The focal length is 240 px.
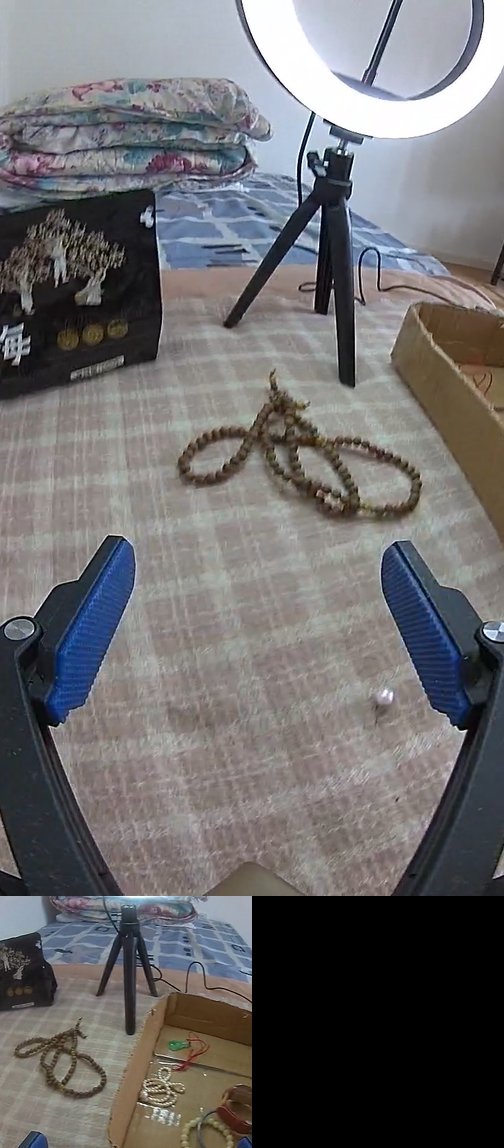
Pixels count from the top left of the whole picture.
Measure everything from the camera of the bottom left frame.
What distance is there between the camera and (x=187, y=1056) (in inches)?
12.90

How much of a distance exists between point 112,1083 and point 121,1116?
0.084 m

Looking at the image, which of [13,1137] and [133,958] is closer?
[13,1137]

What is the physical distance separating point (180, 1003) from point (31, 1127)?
28.0 centimetres

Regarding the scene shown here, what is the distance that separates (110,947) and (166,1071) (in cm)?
57.3

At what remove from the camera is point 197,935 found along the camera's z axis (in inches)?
38.66

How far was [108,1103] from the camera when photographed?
0.270 metres

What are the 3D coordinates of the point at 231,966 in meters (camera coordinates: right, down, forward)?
(0.332, -0.190, 0.692)

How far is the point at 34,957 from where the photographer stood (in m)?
0.395

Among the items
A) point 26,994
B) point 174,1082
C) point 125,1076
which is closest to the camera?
point 125,1076

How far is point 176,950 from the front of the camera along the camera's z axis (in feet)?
2.582

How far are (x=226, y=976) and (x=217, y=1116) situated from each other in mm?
481

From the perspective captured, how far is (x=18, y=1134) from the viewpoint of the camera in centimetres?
23.2

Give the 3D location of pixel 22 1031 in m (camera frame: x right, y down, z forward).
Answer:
(-0.181, 0.012, 0.385)

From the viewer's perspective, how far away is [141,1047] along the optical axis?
0.907 ft

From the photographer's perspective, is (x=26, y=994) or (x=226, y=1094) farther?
(x=26, y=994)

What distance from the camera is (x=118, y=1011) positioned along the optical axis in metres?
0.434

